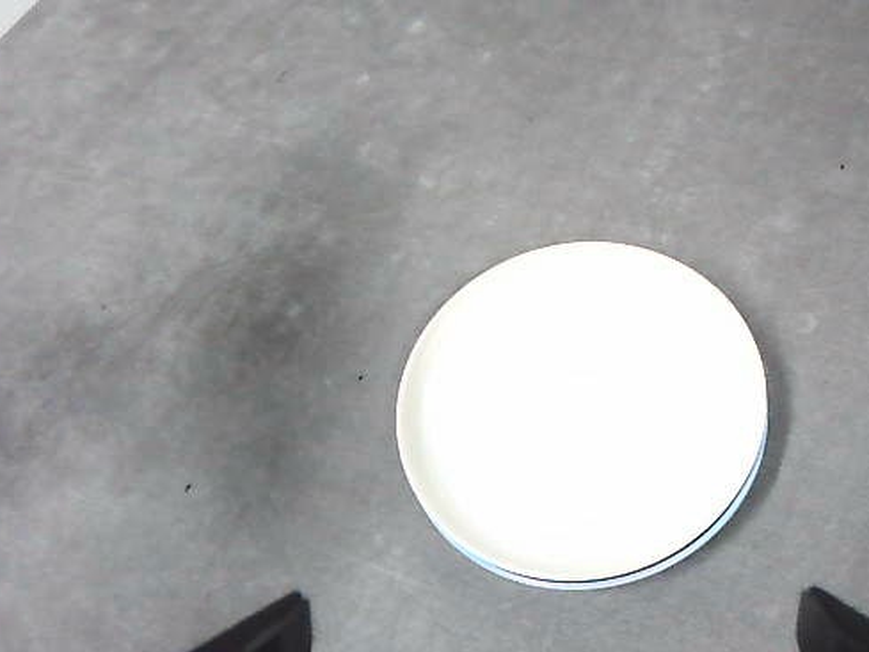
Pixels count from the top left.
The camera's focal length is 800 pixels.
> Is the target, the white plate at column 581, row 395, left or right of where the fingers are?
right
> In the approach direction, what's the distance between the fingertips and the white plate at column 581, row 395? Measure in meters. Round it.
0.34
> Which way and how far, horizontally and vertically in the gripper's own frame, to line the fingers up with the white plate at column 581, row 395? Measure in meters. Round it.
0.02 to the right, 0.08 down
